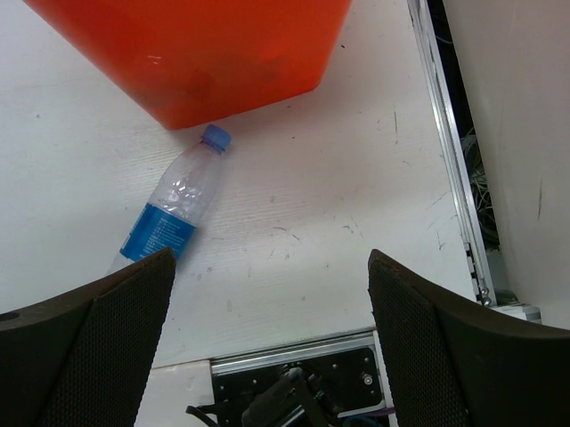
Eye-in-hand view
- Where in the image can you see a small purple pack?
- Small purple pack not found
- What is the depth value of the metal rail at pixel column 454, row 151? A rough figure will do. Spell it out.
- Forty-eight centimetres
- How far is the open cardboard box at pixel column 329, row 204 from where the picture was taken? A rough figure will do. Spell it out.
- No open cardboard box in view
